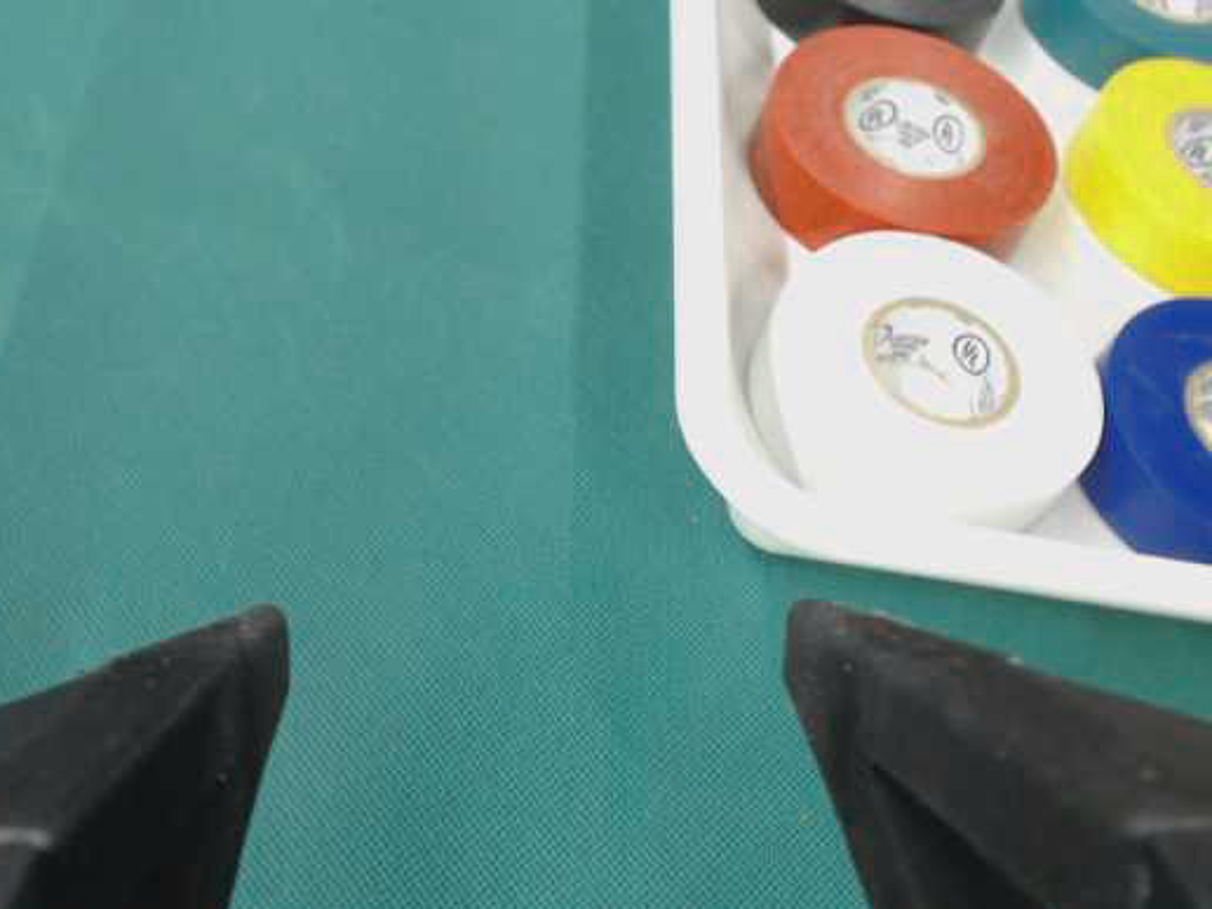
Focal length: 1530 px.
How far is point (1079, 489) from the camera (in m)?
0.35
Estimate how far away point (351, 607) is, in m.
0.30
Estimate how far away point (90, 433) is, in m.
0.31
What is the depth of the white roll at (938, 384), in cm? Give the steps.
Actual size ≈ 7.5 cm
Opposite edges: (766, 331), (1098, 434)
Size in pixels = √((1098 - 766)² + (434 - 331)²) = 348 px
Distance = focal length × actual size / size in pixels = 1530 × 7.5 / 348 = 33.0 cm
